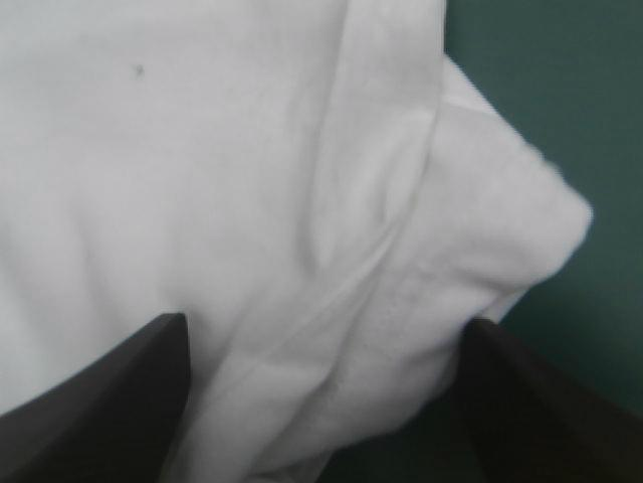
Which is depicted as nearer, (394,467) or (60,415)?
(60,415)

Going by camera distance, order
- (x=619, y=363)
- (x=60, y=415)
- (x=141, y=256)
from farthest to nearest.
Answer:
(x=141, y=256) → (x=619, y=363) → (x=60, y=415)

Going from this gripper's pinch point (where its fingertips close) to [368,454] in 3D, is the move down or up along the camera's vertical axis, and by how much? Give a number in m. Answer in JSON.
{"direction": "down", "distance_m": 0.028}

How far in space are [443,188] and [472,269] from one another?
0.064 feet

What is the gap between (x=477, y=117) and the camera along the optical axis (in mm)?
118

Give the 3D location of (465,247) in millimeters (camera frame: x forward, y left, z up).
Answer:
(111, -33, -6)

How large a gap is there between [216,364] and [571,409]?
0.082m

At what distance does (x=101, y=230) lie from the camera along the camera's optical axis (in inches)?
5.85

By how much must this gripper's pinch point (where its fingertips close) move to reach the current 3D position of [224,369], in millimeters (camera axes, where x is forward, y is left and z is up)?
(1, 25, -5)

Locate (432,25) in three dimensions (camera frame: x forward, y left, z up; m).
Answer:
(0.122, -0.027, 0.047)

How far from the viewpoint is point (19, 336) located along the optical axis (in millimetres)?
154

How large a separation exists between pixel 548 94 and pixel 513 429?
73 millimetres

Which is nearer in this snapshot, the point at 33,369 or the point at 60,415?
the point at 60,415

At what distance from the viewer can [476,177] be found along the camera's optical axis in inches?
4.50

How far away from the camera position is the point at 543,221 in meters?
0.113

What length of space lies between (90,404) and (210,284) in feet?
0.185

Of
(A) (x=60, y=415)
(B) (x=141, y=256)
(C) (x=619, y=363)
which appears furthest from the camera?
(B) (x=141, y=256)

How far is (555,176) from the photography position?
0.374ft

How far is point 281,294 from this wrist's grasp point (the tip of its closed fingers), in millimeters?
17

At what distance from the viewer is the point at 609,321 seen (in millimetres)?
111

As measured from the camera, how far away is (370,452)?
127 mm

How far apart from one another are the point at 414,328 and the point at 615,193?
0.175 feet

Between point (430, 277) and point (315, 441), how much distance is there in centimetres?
4.7

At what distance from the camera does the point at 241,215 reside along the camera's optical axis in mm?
134

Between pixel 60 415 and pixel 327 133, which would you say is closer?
pixel 60 415

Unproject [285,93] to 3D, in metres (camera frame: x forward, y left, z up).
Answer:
(0.135, 0.009, 0.034)

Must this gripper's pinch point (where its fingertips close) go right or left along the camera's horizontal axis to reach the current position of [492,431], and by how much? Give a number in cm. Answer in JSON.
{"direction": "right", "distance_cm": 3.4}
